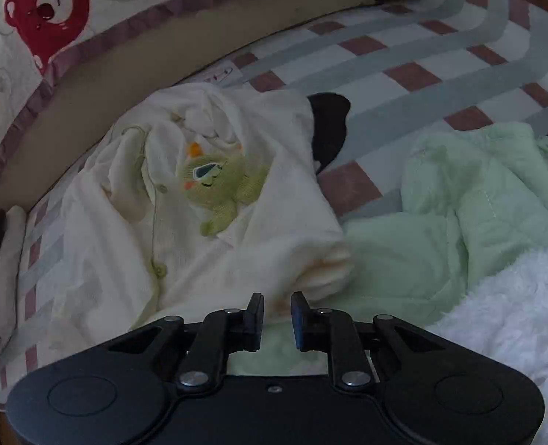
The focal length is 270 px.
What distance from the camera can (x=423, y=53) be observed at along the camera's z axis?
1.093ft

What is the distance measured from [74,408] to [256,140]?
0.281 m

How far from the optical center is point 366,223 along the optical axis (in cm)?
21.3

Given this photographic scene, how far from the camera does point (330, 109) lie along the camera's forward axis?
0.324m

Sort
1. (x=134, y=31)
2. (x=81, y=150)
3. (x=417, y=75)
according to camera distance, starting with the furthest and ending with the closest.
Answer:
(x=81, y=150) → (x=134, y=31) → (x=417, y=75)

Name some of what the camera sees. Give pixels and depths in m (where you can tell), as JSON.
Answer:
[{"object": "checked mattress cover", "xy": [418, 67], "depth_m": 0.320}, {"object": "white fleecy fabric", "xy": [517, 313]}, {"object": "pale green garment", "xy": [462, 218]}]

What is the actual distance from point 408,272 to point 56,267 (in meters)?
0.542

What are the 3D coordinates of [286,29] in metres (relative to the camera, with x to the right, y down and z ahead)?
(0.027, -0.428, 0.495)

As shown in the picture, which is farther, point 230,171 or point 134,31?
point 134,31

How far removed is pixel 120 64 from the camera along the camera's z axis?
1.402ft

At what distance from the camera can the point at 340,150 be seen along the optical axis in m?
0.287

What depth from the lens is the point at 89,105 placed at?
1.515ft

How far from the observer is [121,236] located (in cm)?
29.7

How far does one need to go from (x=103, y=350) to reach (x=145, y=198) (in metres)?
0.305

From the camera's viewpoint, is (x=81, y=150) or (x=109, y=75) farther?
(x=81, y=150)

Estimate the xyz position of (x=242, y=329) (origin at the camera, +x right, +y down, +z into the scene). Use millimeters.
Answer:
(-11, 37, 91)

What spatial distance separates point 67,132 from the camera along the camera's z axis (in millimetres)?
478

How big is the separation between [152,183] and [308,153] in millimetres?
193
